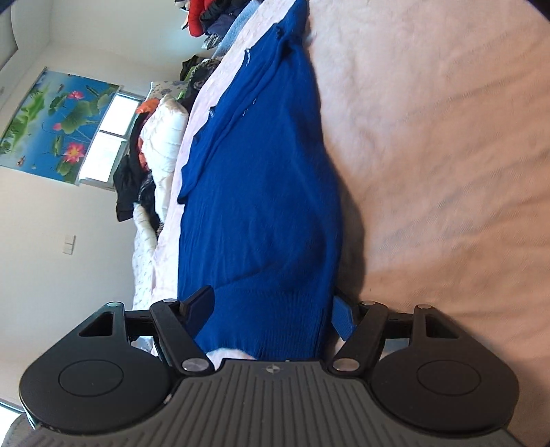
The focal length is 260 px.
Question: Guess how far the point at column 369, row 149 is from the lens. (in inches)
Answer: approximately 6.0 in

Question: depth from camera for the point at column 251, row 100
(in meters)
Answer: approximately 0.340 m

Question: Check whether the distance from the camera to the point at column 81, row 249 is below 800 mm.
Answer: no

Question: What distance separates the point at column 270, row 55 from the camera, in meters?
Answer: approximately 0.320 m

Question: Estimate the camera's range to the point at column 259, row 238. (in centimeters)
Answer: approximately 22.7 cm

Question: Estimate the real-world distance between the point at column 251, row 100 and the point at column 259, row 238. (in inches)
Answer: approximately 9.0 in

